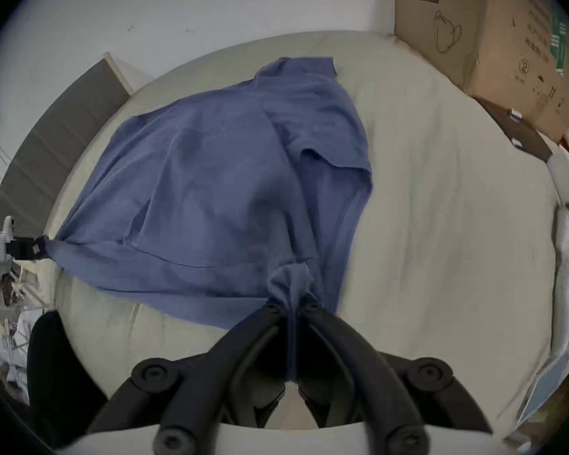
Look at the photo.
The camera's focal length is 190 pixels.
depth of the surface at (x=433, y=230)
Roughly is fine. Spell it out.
thirteen centimetres
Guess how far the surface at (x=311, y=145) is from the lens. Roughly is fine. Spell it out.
nineteen centimetres
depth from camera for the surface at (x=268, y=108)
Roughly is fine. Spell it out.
twenty-three centimetres
